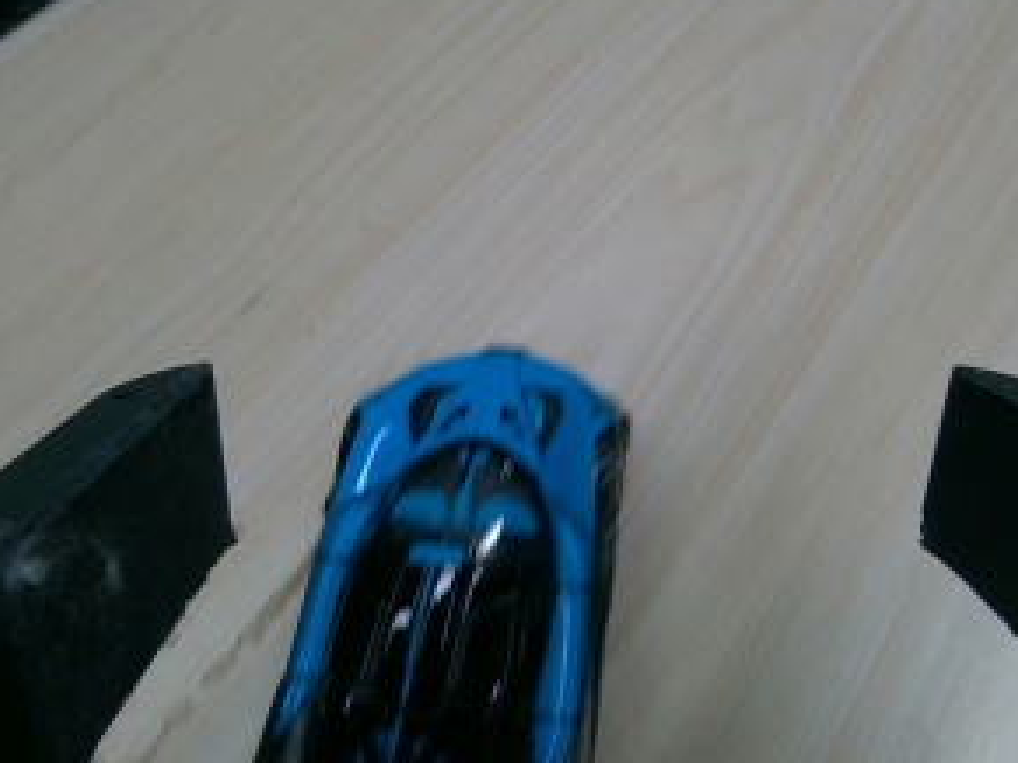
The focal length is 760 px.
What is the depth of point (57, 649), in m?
0.061
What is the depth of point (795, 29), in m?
0.271
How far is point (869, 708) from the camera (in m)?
0.156
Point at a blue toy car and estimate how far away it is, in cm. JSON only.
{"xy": [449, 649], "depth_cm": 14.5}
